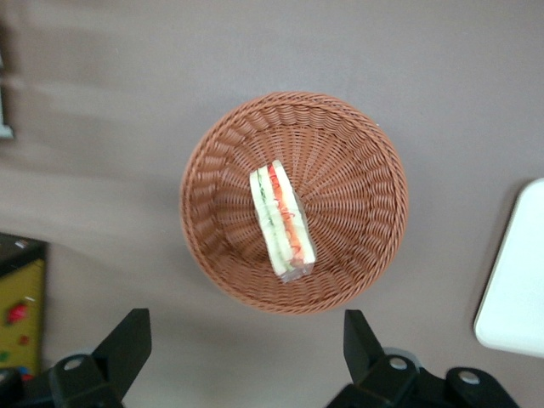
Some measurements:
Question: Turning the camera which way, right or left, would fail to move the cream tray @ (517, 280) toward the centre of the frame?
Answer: left

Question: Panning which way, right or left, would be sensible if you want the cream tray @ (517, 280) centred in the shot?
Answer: right

